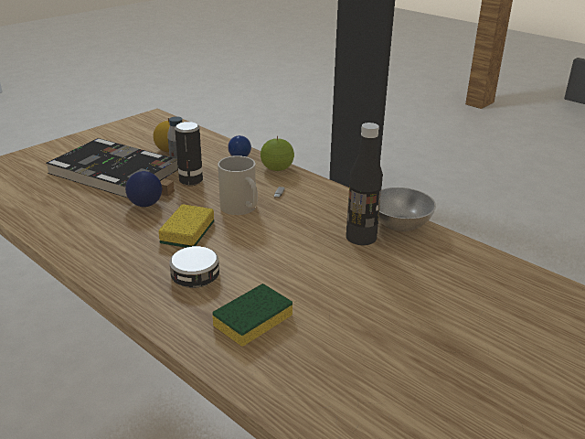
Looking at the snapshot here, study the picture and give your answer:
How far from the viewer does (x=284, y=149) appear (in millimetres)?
1439

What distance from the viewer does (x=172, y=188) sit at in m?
1.376

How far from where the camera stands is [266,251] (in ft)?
3.879

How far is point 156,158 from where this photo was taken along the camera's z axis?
1.468m

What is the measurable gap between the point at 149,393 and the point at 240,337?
91.1cm

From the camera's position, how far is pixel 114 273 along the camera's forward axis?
1.115 m

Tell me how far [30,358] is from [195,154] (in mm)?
922

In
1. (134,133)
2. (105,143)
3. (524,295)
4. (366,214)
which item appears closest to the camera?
(524,295)

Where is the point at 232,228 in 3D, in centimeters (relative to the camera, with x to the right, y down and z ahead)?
(-11.9, 1.7, 125.5)

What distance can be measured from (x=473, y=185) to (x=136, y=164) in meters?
1.851

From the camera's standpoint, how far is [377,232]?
1.248 meters

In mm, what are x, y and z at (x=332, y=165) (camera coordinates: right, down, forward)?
(175, -236, 2789)

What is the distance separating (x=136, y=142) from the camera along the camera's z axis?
1615 mm

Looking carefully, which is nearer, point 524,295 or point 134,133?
point 524,295

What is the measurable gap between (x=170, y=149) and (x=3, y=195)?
37.3 centimetres

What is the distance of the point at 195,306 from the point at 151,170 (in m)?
0.479

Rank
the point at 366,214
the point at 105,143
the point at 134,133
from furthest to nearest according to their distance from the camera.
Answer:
1. the point at 134,133
2. the point at 105,143
3. the point at 366,214

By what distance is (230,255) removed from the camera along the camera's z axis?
1.170 metres

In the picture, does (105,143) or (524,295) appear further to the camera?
(105,143)

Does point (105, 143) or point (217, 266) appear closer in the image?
point (217, 266)

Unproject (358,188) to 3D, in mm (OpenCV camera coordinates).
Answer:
(121, -56, 1150)

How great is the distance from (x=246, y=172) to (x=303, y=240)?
0.181m

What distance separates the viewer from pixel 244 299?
1011 mm
